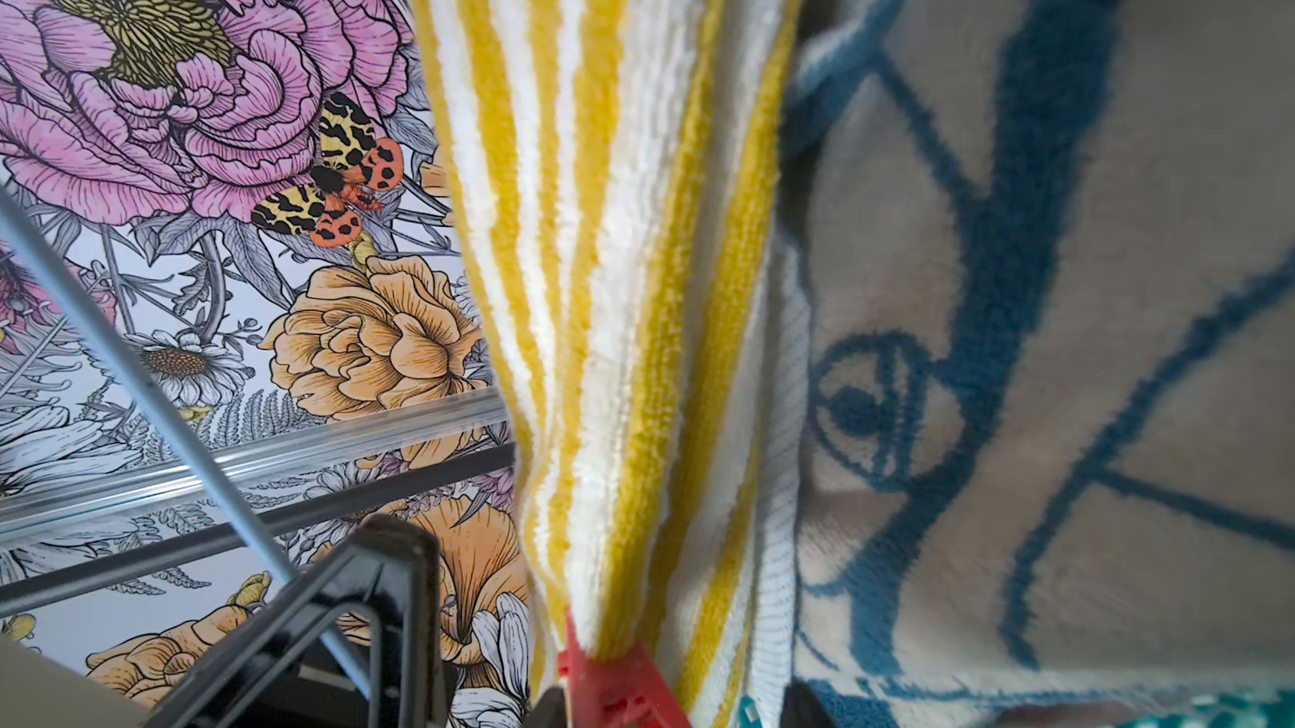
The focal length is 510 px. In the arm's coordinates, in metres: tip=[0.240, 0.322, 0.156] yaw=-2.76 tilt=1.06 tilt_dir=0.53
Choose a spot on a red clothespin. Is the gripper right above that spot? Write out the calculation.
Red clothespin: at (628, 687)
Spot straight below the gripper: (676, 707)
Offset right in the picture ≈ -0.006 m
Offset up in the picture ≈ 0.003 m
Picture right, in the arm's axes = (cos(yaw), sin(yaw)) = (cos(-2.76), sin(-2.76)) = (-0.928, -0.372)
Picture up, in the arm's axes = (-sin(yaw), cos(yaw)) = (0.372, -0.928)
Move = offset right * picture right + offset up * picture up = -0.006 * (-0.928, -0.372) + 0.003 * (0.372, -0.928) = (0.007, -0.001) m
New position = tip + move = (0.240, 0.322) + (0.007, -0.001) = (0.247, 0.321) m
Distance to move = sqrt(0.007^2 + (-0.001)^2) = 0.007 m
Lined up (within 0.02 m)? 0.007 < 0.02, so yes
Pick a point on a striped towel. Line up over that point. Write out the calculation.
Striped towel: at (628, 250)
Spot straight below the gripper: (676, 707)
Offset right in the picture ≈ -0.025 m
Offset up in the picture ≈ 0.072 m
Picture right, in the arm's axes = (cos(yaw), sin(yaw)) = (cos(-2.76), sin(-2.76)) = (-0.928, -0.372)
Picture up, in the arm's axes = (-sin(yaw), cos(yaw)) = (0.372, -0.928)
Move = offset right * picture right + offset up * picture up = -0.025 * (-0.928, -0.372) + 0.072 * (0.372, -0.928) = (0.050, -0.058) m
New position = tip + move = (0.240, 0.322) + (0.050, -0.058) = (0.290, 0.264) m
Distance to move = sqrt(0.050^2 + (-0.058)^2) = 0.077 m
Already lined up (within 0.02 m)? 0.077 >= 0.02, so no
